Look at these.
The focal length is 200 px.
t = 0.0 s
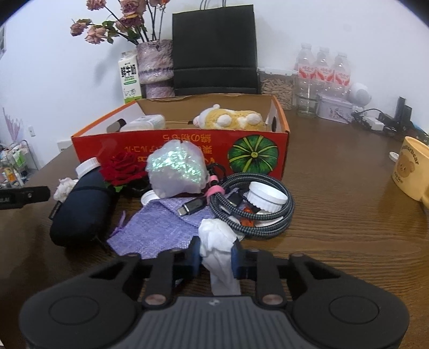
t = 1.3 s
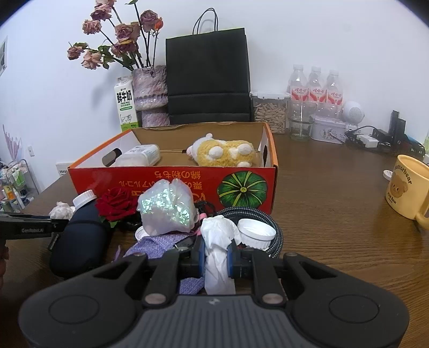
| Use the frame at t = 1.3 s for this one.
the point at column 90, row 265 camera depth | 0.17 m |
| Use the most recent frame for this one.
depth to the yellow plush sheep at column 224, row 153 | 0.33 m |
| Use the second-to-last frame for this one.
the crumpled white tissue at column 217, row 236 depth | 0.12 m |
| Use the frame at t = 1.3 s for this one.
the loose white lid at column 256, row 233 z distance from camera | 0.19 m |
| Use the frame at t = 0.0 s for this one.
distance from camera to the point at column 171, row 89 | 0.60 m |
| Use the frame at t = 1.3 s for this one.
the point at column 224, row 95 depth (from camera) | 0.53 m |
